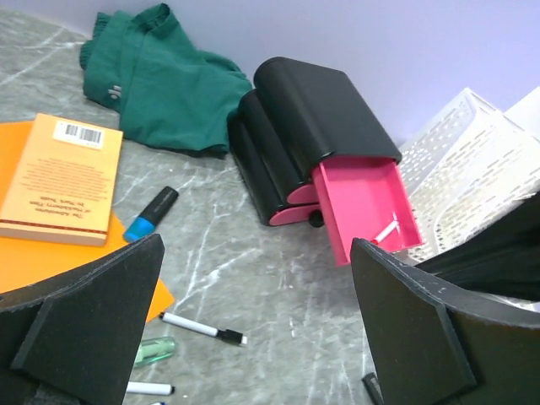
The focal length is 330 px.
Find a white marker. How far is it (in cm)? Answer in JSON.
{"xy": [228, 335], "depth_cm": 40.2}
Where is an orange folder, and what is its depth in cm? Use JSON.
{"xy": [29, 261], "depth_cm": 35.2}
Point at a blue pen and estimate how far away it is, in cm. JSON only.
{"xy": [145, 224], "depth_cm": 42.7}
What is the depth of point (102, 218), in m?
0.40
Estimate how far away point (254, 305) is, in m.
0.45
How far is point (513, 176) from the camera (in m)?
0.64
